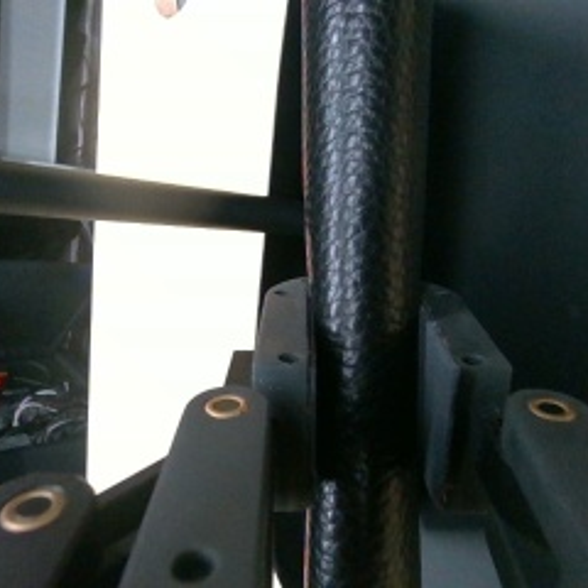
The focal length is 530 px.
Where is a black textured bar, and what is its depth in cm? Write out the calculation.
Location: (366, 37)
Endpoints: (312, 292), (417, 292)
Size in the image = 417 - 312 = 105 px
True size: about 1.8 cm
Distance from the camera = focal length * true size / size in the image = 530 * 1.8 / 105 = 9.1 cm
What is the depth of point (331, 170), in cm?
9.0
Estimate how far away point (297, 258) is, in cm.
19.1
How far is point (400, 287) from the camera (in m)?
0.091
